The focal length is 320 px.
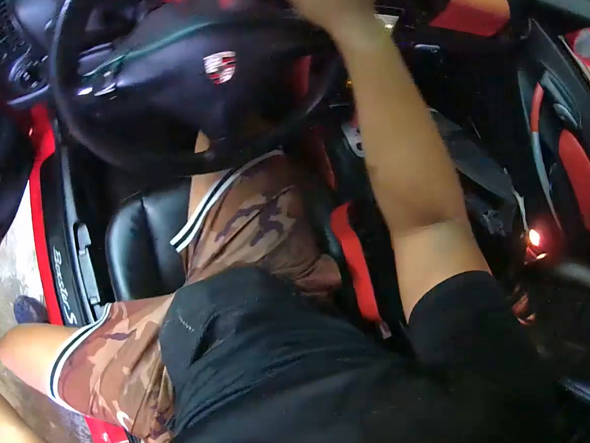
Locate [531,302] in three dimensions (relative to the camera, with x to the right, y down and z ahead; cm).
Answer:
(60.4, 21.4, 61.4)

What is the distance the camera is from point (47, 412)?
2.253 feet

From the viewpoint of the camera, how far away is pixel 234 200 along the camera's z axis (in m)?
0.486

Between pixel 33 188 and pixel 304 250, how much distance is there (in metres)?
0.769

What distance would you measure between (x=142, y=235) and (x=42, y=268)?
1.222 feet

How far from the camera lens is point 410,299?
30.3cm

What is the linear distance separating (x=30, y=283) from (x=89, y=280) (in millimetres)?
1075

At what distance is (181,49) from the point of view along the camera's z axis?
0.925 feet

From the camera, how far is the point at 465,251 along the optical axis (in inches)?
10.90

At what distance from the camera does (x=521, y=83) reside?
0.783m

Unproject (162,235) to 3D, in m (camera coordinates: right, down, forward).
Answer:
(-0.256, 0.029, 0.570)

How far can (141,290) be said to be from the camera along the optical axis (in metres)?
0.543

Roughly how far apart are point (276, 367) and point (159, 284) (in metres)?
0.353

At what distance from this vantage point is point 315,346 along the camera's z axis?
32.9cm

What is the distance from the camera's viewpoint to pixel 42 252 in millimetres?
610

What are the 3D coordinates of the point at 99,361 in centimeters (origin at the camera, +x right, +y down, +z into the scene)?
(-30.6, 22.6, 38.9)
